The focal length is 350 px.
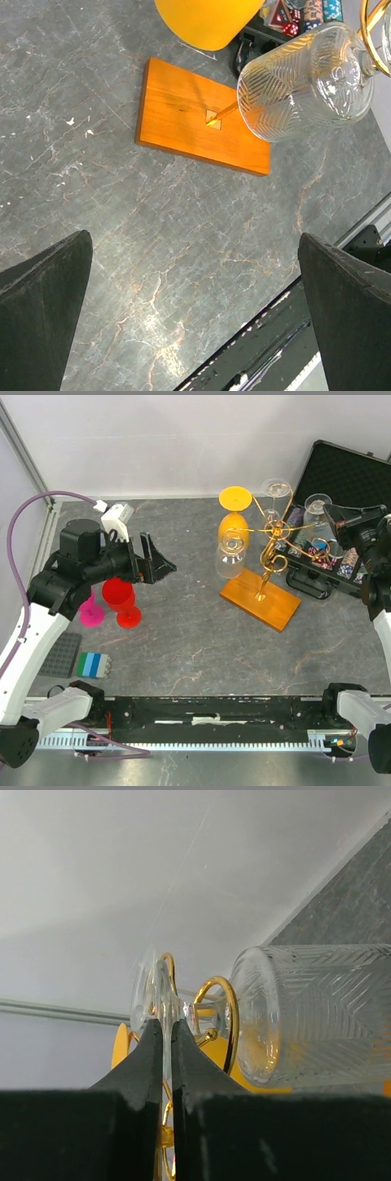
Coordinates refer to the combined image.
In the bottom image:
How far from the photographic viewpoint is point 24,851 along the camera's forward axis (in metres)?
0.550

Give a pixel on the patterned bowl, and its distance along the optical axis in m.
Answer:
(334,1014), 0.141 m

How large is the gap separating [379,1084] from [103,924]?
1.816 ft

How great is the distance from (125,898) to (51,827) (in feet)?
0.590

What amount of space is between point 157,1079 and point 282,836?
564 mm

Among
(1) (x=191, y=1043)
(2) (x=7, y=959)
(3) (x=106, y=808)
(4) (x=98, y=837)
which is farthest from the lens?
(2) (x=7, y=959)

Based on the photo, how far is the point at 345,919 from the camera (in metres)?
0.559

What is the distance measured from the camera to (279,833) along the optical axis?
560 millimetres

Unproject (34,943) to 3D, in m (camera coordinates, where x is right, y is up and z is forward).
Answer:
(-0.353, 0.092, 0.749)

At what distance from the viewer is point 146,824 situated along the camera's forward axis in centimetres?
52.9

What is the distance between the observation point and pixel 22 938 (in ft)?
2.402

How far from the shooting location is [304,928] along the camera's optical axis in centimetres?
64.6

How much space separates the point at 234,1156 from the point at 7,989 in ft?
3.287

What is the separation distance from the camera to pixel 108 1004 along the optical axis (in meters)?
1.004

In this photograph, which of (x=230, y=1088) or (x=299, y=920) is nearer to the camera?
(x=230, y=1088)

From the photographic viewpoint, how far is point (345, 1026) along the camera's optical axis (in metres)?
0.141

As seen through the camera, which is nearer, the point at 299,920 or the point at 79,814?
the point at 79,814

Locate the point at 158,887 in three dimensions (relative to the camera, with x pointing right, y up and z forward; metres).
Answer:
(-0.068, 0.179, 0.640)
